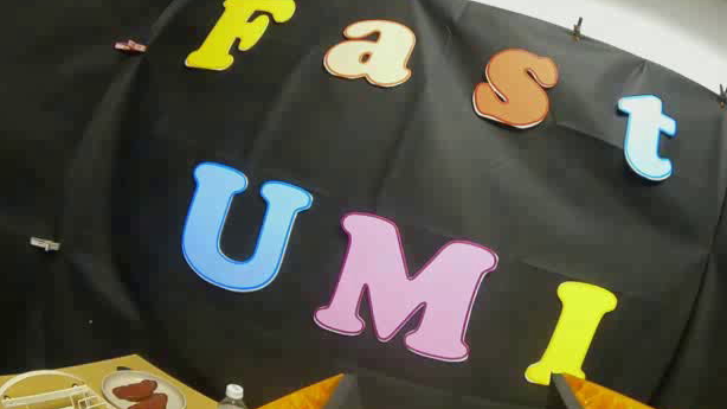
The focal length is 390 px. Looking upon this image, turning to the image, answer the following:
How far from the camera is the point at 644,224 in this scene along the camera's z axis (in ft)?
2.413

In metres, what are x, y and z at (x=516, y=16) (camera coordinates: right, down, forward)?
(0.392, -0.620, 0.912)

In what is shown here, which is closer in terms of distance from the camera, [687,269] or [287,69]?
[687,269]

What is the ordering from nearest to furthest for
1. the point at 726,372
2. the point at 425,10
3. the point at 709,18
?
the point at 726,372 → the point at 425,10 → the point at 709,18

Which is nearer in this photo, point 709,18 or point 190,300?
point 190,300

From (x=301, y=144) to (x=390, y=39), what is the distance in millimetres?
394

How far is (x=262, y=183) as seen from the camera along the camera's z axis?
913 mm

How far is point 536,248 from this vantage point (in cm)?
77.0

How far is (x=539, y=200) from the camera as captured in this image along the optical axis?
79.1cm

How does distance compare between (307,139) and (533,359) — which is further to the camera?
(307,139)

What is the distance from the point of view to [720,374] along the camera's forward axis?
0.526m

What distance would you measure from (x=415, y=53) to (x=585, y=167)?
0.536 meters

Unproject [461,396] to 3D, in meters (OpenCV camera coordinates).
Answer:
(0.189, 0.480, 0.729)

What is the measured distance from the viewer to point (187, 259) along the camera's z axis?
911 mm

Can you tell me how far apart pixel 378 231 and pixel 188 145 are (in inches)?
23.47

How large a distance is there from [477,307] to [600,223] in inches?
14.15

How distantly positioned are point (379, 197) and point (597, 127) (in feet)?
1.852

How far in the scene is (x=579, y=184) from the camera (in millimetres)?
783

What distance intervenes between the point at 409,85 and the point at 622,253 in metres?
0.685

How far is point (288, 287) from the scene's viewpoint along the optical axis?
84.9cm

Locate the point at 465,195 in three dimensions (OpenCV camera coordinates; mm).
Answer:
(221, -25, 822)

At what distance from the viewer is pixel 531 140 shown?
0.824m

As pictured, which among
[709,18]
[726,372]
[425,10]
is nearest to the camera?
[726,372]
